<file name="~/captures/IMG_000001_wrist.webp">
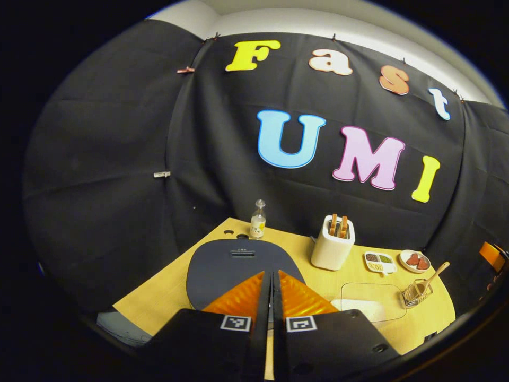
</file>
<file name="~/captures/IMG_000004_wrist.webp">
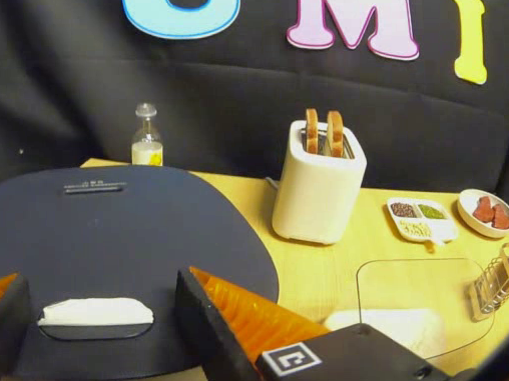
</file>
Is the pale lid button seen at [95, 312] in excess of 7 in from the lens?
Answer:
nope
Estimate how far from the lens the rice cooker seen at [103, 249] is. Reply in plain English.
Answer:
Its depth is about 6.9 in.
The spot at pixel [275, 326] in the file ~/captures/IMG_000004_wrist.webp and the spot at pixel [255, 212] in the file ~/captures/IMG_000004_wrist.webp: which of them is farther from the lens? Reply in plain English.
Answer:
The spot at pixel [255, 212] in the file ~/captures/IMG_000004_wrist.webp.
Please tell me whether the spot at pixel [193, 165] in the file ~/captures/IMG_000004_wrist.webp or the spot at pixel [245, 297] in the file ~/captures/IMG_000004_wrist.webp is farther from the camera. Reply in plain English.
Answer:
Looks like the spot at pixel [193, 165] in the file ~/captures/IMG_000004_wrist.webp.
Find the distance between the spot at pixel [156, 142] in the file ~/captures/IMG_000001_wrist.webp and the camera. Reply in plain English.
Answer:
Its depth is about 31.2 in.
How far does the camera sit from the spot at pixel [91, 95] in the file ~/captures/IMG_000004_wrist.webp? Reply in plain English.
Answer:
Around 27.2 in.
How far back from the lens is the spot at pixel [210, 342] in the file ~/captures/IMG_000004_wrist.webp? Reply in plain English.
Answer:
4.2 in from the camera.
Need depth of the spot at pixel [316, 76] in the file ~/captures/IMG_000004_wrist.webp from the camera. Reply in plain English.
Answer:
Somewhere near 28.0 in.
